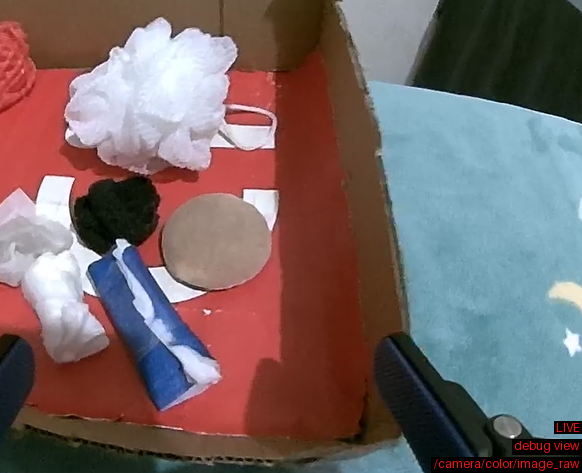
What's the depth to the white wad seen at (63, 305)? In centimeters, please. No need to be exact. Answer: 16 cm.
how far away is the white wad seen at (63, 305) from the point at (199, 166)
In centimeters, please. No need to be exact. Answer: 10 cm.
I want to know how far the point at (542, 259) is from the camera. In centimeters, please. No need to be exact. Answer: 24 cm.
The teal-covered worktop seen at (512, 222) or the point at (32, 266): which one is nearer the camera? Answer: The point at (32, 266).
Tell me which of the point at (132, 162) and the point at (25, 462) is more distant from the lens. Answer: The point at (132, 162).
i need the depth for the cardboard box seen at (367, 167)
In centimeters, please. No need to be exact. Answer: 16 cm.
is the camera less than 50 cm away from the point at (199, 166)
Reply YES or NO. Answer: YES.
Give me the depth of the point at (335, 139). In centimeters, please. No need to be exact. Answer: 22 cm.
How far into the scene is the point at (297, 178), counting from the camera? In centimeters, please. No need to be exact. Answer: 23 cm.
